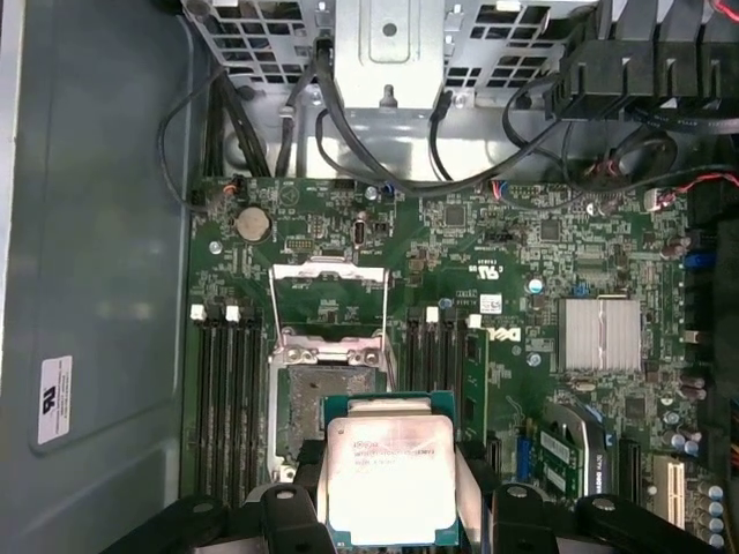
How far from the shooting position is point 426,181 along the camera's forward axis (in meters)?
0.28

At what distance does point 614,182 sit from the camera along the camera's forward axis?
0.28m

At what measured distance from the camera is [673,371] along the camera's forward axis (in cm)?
27.2

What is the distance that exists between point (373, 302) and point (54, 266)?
165mm

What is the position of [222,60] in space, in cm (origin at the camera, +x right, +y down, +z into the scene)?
(-8.4, -12.9, 26.6)

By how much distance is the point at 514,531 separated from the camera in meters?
0.09

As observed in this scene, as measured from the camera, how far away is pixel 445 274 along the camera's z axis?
0.28 meters

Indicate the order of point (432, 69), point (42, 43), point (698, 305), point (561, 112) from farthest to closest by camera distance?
point (698, 305) > point (561, 112) > point (432, 69) > point (42, 43)

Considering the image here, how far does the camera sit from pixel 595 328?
265mm

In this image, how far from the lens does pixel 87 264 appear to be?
181 millimetres

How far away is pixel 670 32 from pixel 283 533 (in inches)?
10.03

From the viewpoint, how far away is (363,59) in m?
0.20

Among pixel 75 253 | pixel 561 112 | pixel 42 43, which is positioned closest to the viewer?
pixel 42 43

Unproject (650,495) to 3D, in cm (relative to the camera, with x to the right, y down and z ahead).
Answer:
(16.7, 12.6, 26.7)

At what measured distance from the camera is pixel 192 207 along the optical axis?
0.26 m

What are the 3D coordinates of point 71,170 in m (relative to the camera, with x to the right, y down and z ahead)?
(-0.108, -0.041, 0.165)

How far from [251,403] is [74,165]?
161mm

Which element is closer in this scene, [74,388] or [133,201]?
[74,388]

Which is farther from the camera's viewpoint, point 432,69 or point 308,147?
point 308,147

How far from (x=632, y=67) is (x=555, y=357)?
0.520 ft

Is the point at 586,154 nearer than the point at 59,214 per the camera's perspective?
No

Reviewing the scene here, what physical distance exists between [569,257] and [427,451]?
0.18 metres

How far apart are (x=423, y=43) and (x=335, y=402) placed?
15.9 cm
